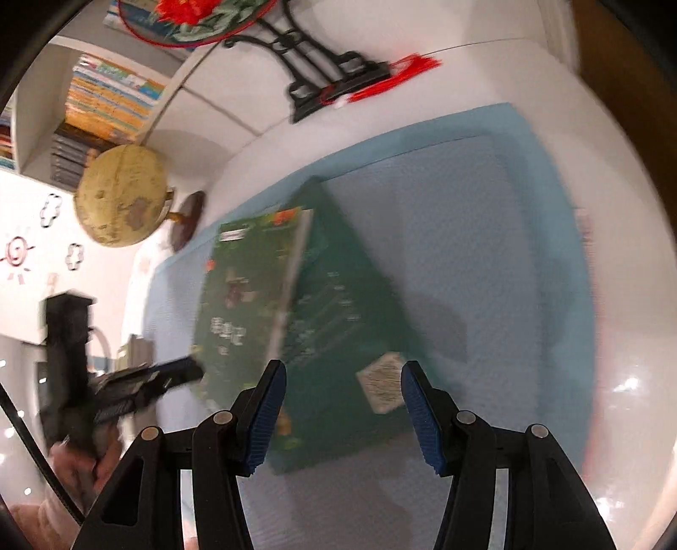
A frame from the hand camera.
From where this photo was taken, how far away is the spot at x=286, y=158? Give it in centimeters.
approx. 30.0 cm
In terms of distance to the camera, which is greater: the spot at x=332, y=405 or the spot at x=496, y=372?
the spot at x=332, y=405
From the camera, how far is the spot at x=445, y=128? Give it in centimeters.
approx. 17.5 cm
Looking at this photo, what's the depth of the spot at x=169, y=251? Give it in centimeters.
approx. 49.9 cm
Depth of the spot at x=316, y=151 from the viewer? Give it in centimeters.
approx. 26.8 cm
